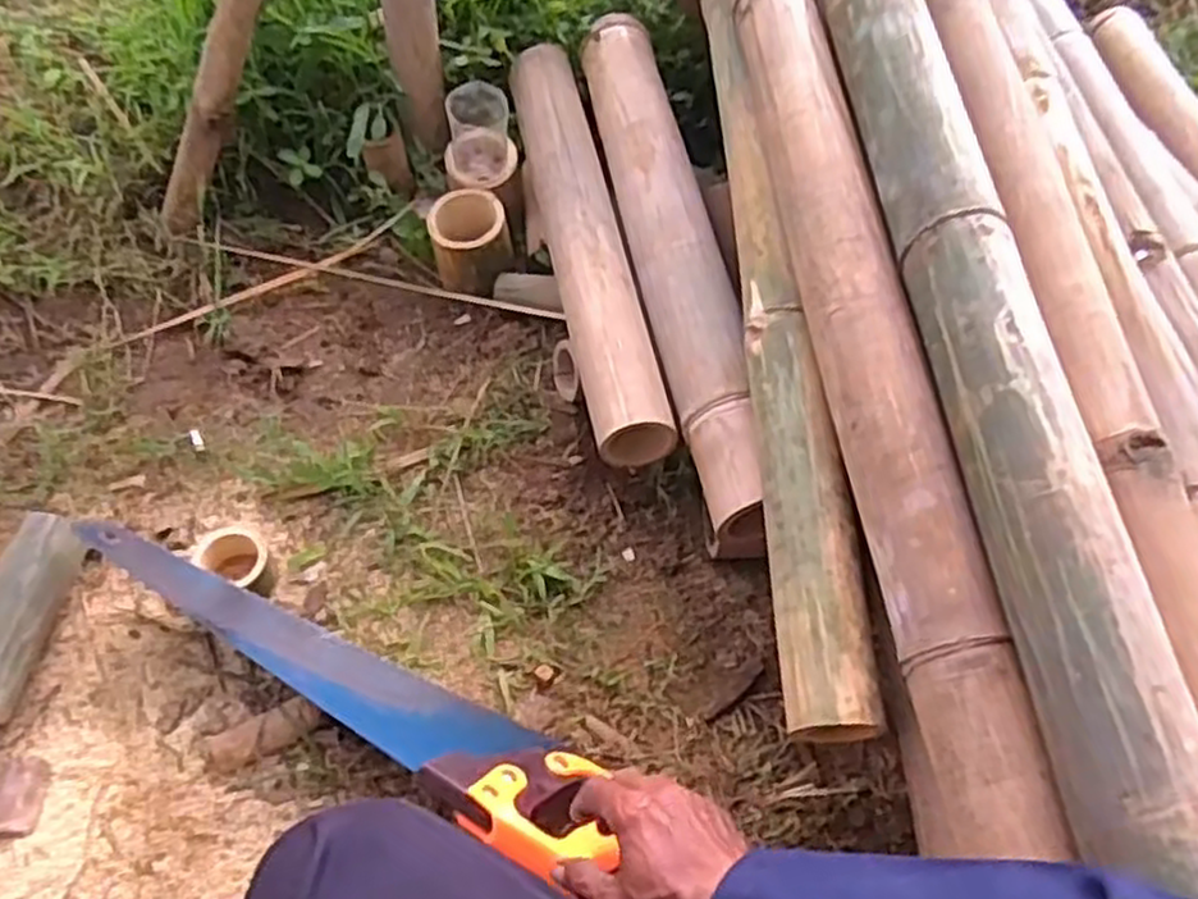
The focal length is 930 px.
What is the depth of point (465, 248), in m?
0.96
